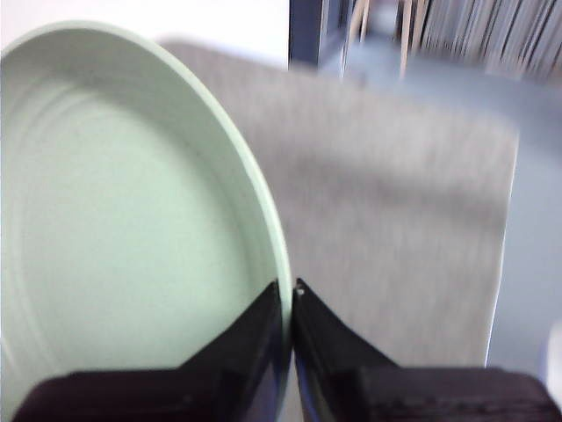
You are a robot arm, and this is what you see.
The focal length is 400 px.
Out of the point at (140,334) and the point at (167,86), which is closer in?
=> The point at (167,86)
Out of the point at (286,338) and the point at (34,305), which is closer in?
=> The point at (286,338)
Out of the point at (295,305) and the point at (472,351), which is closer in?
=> The point at (295,305)
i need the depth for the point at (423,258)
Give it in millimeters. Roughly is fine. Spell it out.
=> Four hundred eighty-six millimetres
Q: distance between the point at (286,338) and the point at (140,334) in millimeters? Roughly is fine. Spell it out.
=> Eighty-three millimetres
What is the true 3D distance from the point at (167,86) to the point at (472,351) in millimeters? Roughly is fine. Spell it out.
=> Three hundred eighty-seven millimetres
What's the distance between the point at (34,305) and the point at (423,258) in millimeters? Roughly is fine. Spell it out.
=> Four hundred thirteen millimetres
